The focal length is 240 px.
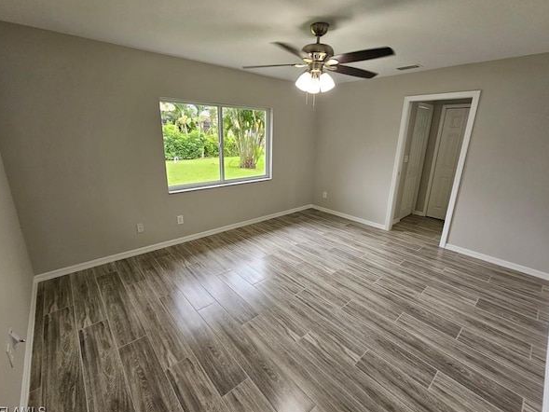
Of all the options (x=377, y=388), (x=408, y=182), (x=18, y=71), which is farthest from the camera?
(x=408, y=182)

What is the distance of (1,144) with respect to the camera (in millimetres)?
2139

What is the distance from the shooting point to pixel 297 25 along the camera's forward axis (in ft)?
6.61

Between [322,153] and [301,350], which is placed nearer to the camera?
[301,350]

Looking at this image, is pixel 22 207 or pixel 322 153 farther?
pixel 322 153

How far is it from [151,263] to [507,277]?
4.31 metres

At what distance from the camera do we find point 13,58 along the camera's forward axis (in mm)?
2074

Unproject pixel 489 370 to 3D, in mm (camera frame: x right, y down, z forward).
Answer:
(1539, 1175, 1758)

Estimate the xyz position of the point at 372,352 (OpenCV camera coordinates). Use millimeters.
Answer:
(745, 1118, 1866)

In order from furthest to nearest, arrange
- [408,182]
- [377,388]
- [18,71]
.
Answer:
[408,182] > [18,71] > [377,388]

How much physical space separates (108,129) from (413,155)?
4748 mm

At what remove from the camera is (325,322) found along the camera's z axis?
7.06 feet

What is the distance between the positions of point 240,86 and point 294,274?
2.83 meters

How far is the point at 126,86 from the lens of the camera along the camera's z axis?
105 inches

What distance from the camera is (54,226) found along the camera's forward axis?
254 centimetres

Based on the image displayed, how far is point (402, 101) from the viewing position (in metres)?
3.68

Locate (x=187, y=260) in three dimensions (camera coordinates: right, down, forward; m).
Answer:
(-1.11, 0.69, 3.07)

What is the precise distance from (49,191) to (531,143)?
5.26m

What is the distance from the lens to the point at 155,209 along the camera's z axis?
3202mm

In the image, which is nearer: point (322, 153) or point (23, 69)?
point (23, 69)

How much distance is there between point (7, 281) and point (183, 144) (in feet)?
7.36

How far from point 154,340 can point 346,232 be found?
3129mm

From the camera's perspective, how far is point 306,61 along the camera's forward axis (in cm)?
196
